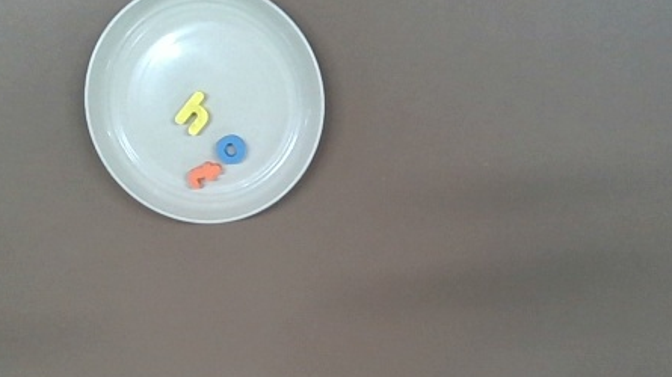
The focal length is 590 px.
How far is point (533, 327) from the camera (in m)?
0.580
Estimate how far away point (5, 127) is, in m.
0.512
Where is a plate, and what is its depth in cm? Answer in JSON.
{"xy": [212, 38], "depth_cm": 48.5}
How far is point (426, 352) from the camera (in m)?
0.587
